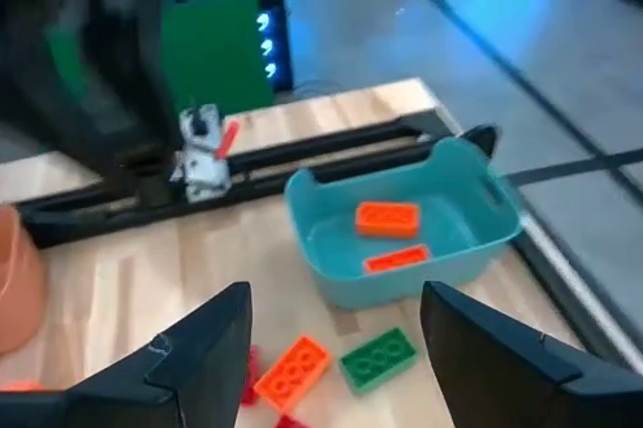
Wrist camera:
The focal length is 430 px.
Select right or left: where is the orange block located at [292, 368] relative to the teal bin located at [404, 247] in the photo?
[A] right [B] left
B
The teal bin located at [404, 247] stays where it is. Does the green block located at [376, 357] need to move up or down in the image to get there?
[A] down [B] up
B
Is the robot hand farther right than the green block located at [376, 357]?
[A] Yes [B] No
B
Considering only the image's vertical axis, to reach the teal bin located at [404, 247], which way does the orange block located at [292, 368] need to move?
[A] down [B] up
B
Assess: does a 10 cm forward motion of the gripper leave the fingertips short of the green block located at [376, 357]?
[A] Yes [B] No
A
